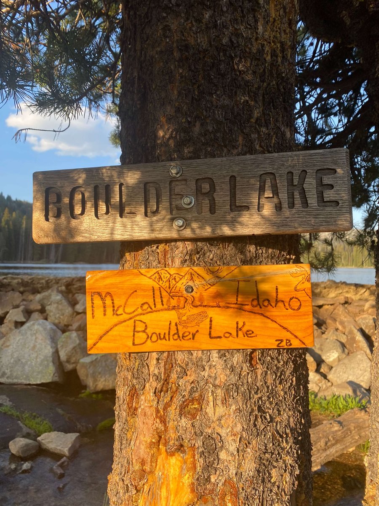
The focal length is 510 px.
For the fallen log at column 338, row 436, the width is one foot.
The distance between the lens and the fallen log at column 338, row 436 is fourteen feet.
